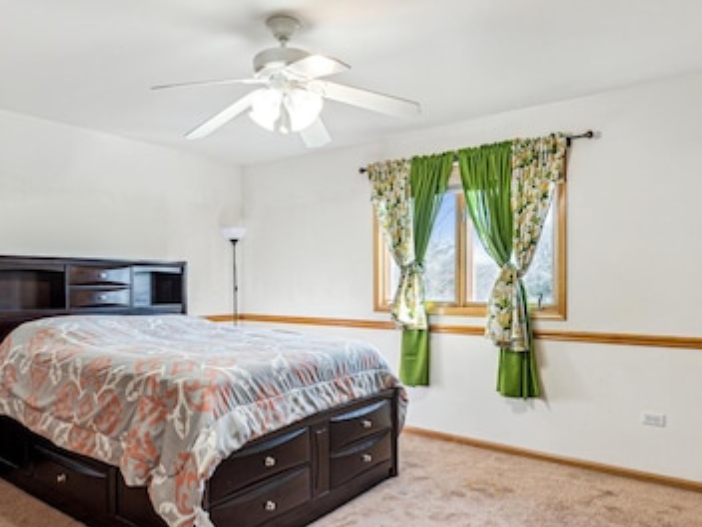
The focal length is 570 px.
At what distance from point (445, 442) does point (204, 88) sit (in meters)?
3.12

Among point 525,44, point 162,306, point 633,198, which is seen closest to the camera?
point 525,44

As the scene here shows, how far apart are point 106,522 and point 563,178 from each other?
351 centimetres

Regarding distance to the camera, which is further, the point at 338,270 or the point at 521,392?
the point at 338,270

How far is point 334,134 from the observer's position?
4780 millimetres

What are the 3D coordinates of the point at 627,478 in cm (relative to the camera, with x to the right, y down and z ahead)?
(177, 140, 372)

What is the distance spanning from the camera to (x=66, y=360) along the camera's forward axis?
9.67 ft

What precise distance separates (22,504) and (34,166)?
2455 millimetres

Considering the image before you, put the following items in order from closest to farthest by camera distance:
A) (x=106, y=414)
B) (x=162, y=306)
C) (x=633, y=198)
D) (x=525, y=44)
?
(x=106, y=414)
(x=525, y=44)
(x=633, y=198)
(x=162, y=306)

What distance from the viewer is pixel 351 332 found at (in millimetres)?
5061

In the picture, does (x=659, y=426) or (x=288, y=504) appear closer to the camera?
(x=288, y=504)

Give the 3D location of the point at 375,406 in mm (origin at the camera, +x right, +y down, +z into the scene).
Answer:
(139, 868, 3379)

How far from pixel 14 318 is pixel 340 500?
2523mm

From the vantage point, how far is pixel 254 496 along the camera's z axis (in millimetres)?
2468

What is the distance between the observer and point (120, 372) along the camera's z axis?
2.62 m

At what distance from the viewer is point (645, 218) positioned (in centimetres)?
379

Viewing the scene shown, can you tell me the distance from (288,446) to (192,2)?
2.08 meters

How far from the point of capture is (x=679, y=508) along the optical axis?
3.24 meters

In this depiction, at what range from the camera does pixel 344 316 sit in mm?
5114

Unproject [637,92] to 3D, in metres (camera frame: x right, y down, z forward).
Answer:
(1.77, -1.05, 3.85)

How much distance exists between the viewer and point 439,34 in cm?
299

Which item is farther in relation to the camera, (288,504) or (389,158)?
(389,158)

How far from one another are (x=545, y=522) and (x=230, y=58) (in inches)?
119
